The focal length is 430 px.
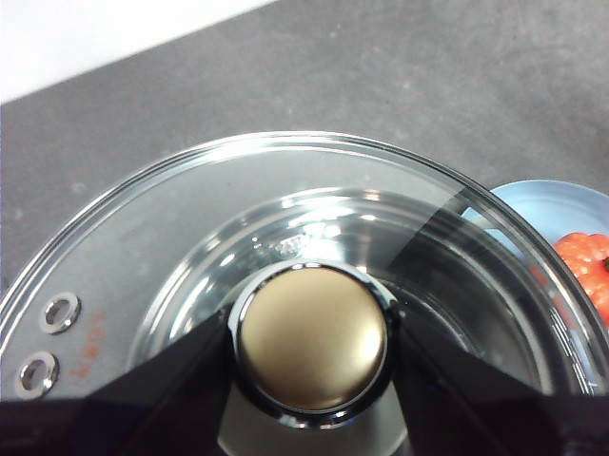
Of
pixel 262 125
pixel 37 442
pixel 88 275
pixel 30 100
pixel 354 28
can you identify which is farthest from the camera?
pixel 354 28

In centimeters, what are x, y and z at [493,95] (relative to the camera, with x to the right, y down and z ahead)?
(23.3, -17.2, 55.8)

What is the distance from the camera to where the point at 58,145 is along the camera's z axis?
53.6cm

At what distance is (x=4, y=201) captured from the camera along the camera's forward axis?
489 mm

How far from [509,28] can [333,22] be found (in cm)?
26.0

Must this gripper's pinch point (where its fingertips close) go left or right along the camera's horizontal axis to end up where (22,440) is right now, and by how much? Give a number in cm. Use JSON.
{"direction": "left", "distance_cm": 3.5}

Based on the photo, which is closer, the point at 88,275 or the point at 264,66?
the point at 88,275

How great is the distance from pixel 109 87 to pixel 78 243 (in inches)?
20.02

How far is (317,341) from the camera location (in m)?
0.105

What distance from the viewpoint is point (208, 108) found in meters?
0.564

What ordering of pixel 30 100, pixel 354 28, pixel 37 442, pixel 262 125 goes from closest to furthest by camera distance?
pixel 37 442 → pixel 262 125 → pixel 30 100 → pixel 354 28

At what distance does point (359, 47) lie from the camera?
24.68 inches

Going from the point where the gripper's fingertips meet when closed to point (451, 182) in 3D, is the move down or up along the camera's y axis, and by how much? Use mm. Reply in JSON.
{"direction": "up", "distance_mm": 45}

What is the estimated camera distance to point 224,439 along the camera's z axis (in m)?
0.113

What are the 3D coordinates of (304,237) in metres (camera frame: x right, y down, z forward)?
(-0.003, 0.004, 0.176)

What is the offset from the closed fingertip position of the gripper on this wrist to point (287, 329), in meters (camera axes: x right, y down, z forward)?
(-0.006, -0.002, -0.027)

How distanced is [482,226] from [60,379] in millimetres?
164

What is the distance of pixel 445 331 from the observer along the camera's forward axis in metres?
0.164

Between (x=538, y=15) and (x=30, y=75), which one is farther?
(x=538, y=15)

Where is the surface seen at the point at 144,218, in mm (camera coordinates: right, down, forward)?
(-68, -4, 176)

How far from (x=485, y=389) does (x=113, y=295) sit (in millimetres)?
139

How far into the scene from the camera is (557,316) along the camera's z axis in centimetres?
15.2

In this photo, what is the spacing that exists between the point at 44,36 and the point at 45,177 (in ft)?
0.617

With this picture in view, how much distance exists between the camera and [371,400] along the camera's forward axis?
0.336ft

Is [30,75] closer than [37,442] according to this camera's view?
No

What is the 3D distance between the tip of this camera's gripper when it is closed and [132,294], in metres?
0.078

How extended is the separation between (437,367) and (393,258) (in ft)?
0.282
